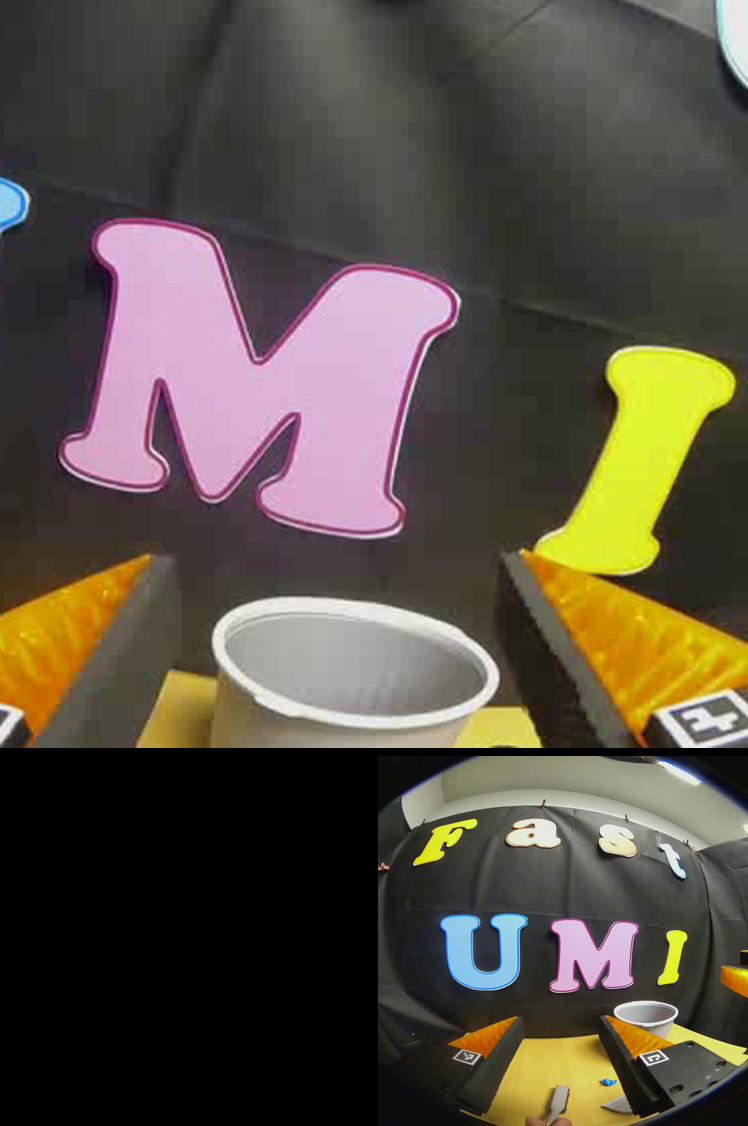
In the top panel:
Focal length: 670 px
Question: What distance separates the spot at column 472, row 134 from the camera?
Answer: 51.5 centimeters

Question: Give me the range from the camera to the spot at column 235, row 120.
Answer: 49.6 centimeters

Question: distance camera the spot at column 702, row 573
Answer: 64.8 centimeters

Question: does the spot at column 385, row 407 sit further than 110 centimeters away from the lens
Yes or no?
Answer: no

